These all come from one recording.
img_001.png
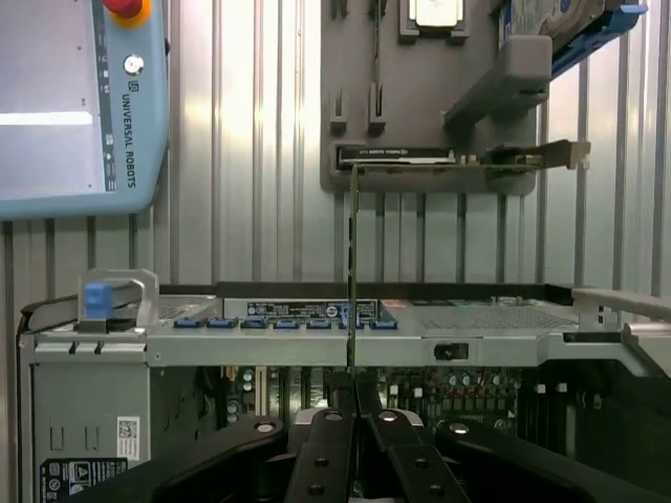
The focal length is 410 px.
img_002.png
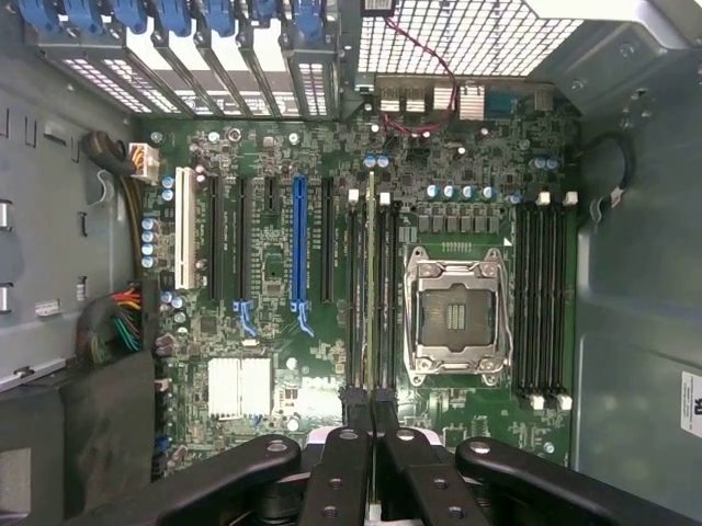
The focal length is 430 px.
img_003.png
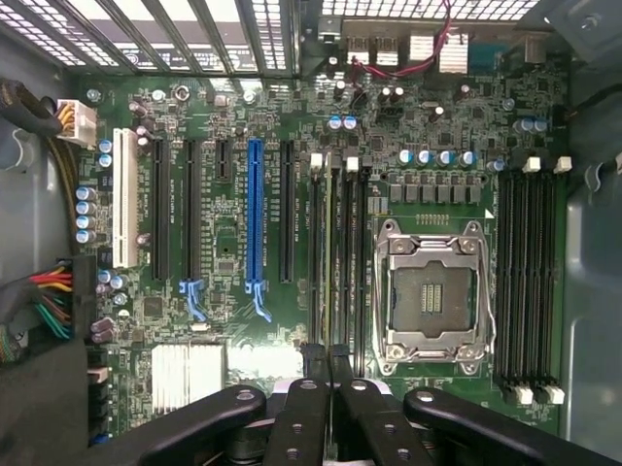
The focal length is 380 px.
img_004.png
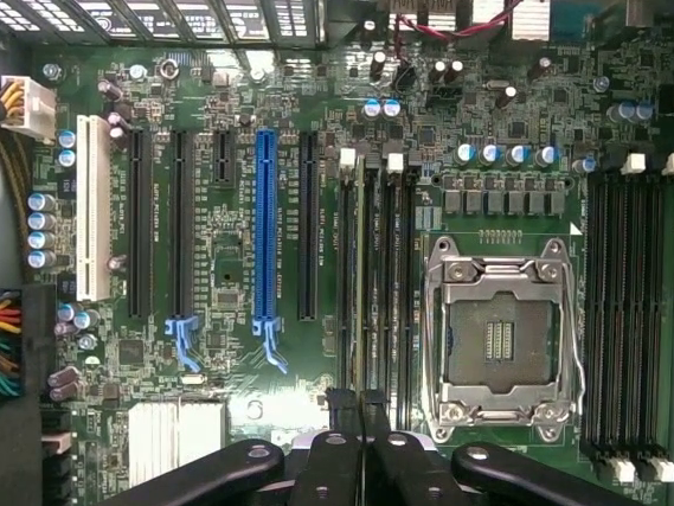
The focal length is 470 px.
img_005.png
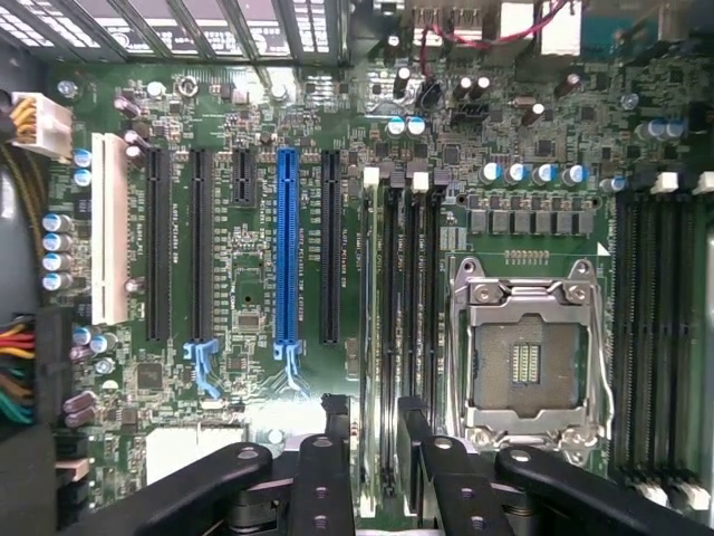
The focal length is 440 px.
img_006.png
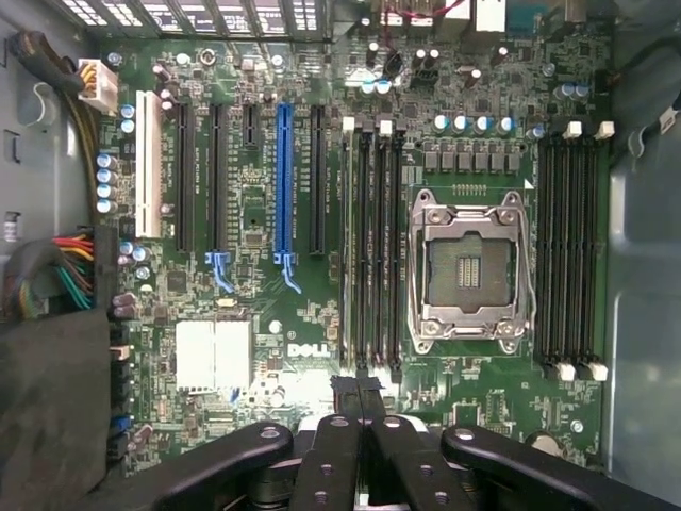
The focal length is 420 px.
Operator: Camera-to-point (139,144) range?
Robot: About 9.7 inches
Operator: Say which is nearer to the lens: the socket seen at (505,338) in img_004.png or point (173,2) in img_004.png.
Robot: Point (173,2) in img_004.png
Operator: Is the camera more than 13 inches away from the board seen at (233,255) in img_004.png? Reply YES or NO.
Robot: NO
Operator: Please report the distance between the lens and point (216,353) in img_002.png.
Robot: About 12.6 inches
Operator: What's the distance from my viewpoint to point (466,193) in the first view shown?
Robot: About 15.8 inches
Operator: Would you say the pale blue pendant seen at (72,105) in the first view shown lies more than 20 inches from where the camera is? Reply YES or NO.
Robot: NO
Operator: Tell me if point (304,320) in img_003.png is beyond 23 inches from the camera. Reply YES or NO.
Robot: NO
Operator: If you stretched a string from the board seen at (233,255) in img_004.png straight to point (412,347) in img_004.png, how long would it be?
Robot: About 3.9 inches
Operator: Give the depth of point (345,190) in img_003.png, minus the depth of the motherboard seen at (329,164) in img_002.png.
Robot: -2.7 inches
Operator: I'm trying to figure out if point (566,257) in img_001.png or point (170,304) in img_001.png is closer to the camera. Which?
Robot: Point (170,304) in img_001.png
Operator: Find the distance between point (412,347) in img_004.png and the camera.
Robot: About 9.1 inches
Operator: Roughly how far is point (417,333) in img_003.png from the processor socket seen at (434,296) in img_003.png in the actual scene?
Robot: About 1.1 inches
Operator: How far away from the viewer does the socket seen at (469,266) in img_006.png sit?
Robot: About 10.4 inches
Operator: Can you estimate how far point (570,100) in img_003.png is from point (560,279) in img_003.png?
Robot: About 4.7 inches
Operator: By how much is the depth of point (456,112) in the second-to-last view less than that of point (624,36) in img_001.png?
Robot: 7.8 inches
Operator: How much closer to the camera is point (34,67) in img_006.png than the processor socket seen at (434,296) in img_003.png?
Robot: 2.2 inches
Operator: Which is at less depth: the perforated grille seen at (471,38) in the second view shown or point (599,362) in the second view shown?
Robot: The perforated grille seen at (471,38) in the second view shown
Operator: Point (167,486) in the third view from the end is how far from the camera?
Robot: About 3.3 inches
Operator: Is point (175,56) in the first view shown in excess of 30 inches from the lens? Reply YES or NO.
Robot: NO
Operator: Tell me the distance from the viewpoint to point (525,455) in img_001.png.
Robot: About 3.5 inches
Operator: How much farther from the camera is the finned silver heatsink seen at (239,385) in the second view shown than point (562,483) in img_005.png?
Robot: 8.8 inches
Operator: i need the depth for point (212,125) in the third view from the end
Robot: About 9.1 inches
